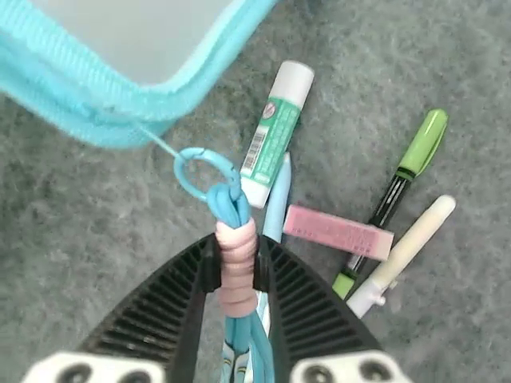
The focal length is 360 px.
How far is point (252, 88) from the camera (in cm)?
21.0
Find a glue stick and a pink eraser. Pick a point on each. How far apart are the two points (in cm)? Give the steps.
Glue stick: at (271, 127), depth ≈ 19.5 cm
Pink eraser: at (337, 231), depth ≈ 20.0 cm
Gap across the image ≈ 6.8 cm
Depth gap = 20.0 - 19.5 = 0.5 cm
Total distance = sqrt(gap across the image^2 + depth gap^2) = sqrt(6.8^2 + 0.5^2) = 6.8 cm
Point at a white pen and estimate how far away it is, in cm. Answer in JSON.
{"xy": [402, 252], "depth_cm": 21.5}
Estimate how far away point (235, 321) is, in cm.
13.9
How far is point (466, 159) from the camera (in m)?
0.229
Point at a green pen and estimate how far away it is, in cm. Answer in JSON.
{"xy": [399, 187], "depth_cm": 21.5}
